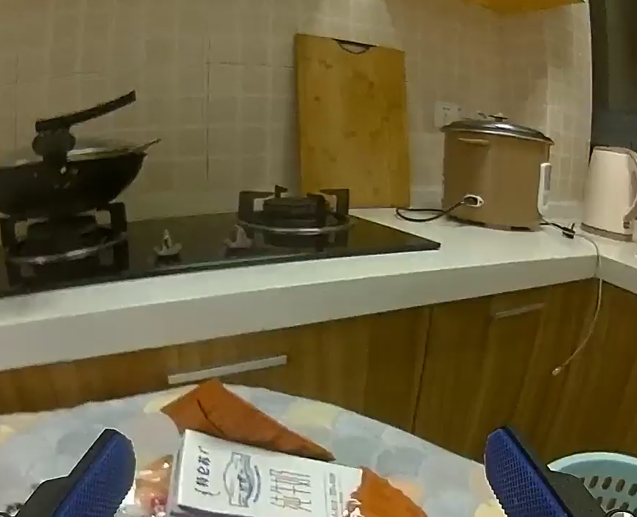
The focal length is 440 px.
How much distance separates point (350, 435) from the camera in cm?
39.3

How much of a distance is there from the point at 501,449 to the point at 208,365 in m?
0.428

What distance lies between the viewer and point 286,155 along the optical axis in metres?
1.062

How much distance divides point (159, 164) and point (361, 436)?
2.565 ft

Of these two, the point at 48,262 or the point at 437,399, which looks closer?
the point at 48,262

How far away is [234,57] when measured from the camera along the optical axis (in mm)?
950

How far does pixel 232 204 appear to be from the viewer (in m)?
1.031

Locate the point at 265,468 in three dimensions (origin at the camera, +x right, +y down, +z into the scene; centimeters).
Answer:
(-3.4, 13.3, 25.5)

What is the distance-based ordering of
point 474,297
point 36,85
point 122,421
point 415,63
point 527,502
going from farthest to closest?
point 415,63
point 36,85
point 474,297
point 122,421
point 527,502

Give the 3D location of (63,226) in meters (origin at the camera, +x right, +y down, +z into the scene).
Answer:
(-0.410, -0.063, 0.623)

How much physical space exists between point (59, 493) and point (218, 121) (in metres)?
0.994

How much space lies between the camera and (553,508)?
67mm

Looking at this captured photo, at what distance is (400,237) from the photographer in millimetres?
724

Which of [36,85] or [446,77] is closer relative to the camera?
[36,85]

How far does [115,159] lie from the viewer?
565 mm

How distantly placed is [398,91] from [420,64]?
0.464 ft

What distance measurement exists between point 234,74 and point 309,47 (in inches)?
7.80

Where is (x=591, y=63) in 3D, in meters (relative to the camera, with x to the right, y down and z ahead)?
(1.004, -0.759, 1.284)

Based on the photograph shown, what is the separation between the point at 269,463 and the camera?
0.850 ft

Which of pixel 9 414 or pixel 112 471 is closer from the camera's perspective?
pixel 112 471

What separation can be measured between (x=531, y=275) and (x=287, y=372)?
1.441ft

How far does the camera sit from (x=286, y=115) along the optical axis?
3.402ft

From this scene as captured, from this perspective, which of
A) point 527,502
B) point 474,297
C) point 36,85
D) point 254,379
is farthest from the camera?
point 36,85
